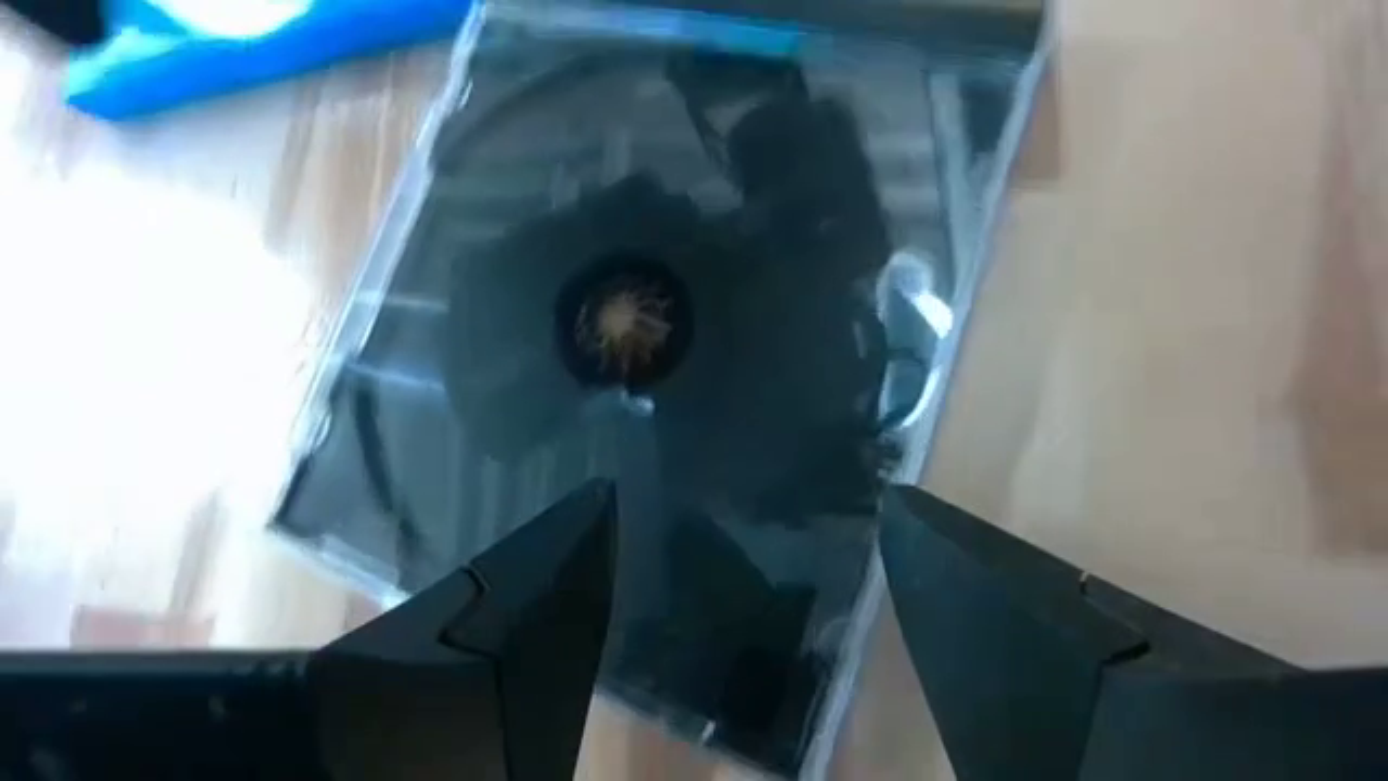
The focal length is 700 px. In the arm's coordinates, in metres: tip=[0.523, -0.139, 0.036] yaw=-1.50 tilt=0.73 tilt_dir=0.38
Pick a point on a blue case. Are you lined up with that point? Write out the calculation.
Blue case: at (189, 50)
Where the gripper would land if it went straight down: (779, 532)
Error right in the image ~ -0.150 m
Error up in the image ~ 0.130 m
Image right, in the arm's axes = (cos(yaw), sin(yaw)) = (cos(-1.50), sin(-1.50)) = (0.071, -0.997)
Image up, in the arm's axes = (-sin(yaw), cos(yaw)) = (0.997, 0.071)
Move = error right * image right + error up * image up = -0.150 * (0.071, -0.997) + 0.130 * (0.997, 0.071) = (0.119, 0.159) m
Target = tip + move = (0.523, -0.139) + (0.119, 0.159) = (0.642, 0.020) m
Length of the move = sqrt(0.119**2 + 0.159**2) = 0.199 m
Lined up (within 0.02 m)? 0.199 >= 0.02, so no
